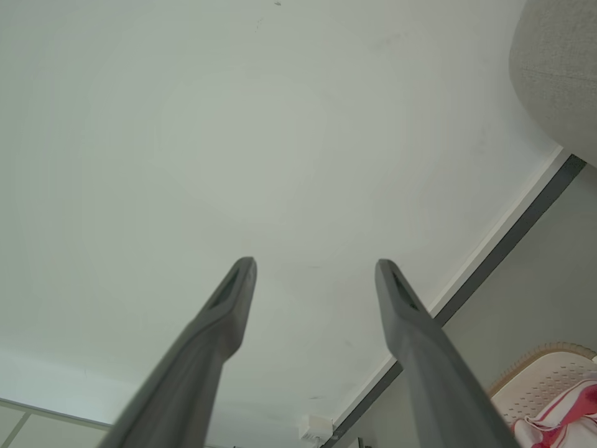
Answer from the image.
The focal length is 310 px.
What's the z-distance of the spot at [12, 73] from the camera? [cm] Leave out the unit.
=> 50.1
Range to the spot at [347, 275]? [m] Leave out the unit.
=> 0.676
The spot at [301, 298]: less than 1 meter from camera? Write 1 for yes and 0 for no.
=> 1
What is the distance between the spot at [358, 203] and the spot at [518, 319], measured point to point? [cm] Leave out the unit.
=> 38.5
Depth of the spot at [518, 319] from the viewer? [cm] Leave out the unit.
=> 54.4
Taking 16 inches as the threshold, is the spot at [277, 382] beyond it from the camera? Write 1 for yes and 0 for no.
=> 1
